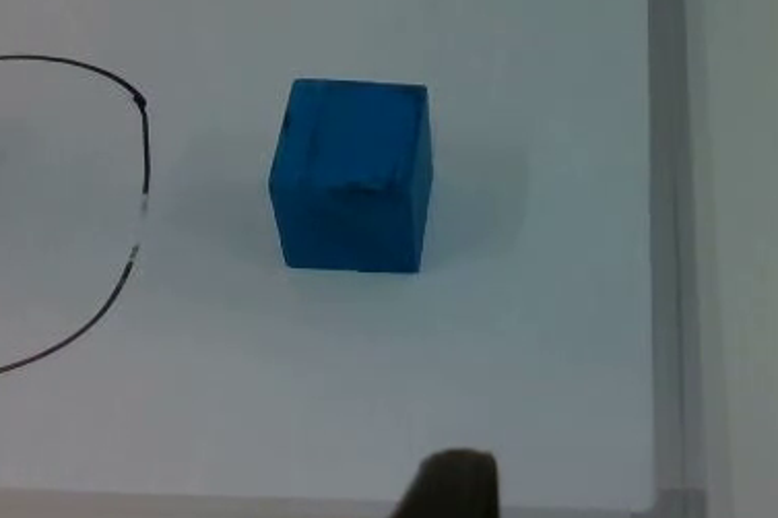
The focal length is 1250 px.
Q1. If this image were projected onto a thin screen and watched from in front of the screen, would the blue cube @ (351, 170) appear to the right or left of the black hand-drawn circle? Format: JSON
A1. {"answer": "right"}

Q2. Suppose a detector swapped the horizontal pixel positions of the blue cube @ (351, 170) and the black hand-drawn circle, with x growing rightward. Would the x-value it gives the blue cube @ (351, 170) be too large or too small? Format: JSON
A2. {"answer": "too small"}

Q3. A horizontal line sweeps down the photo from the top edge. Which of the blue cube @ (351, 170) or the black hand-drawn circle does it touch first? Format: JSON
A3. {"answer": "the black hand-drawn circle"}

Q4. Looking from the bottom of the picture upward, is the black hand-drawn circle seen earlier than the blue cube @ (351, 170)? Format: JSON
A4. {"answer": "no"}

